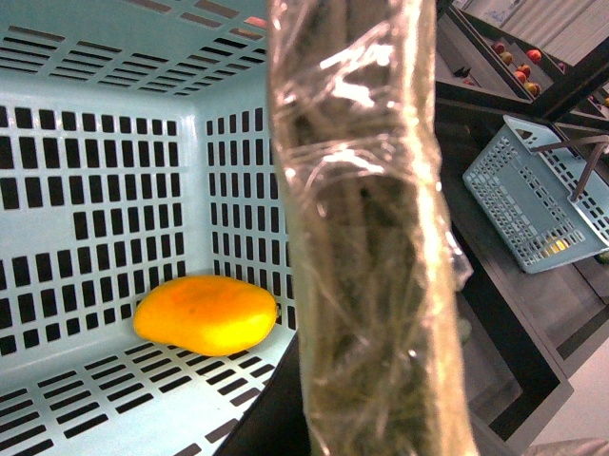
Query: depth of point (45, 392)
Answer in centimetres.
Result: approx. 25.4 centimetres
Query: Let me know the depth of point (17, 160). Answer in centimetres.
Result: approx. 24.8 centimetres
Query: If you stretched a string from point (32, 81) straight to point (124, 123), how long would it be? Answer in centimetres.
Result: approx. 6.3 centimetres
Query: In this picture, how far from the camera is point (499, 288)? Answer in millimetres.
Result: approx. 735 millimetres
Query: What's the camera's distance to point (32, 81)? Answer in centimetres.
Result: approx. 24.3 centimetres
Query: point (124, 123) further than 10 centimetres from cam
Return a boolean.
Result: true
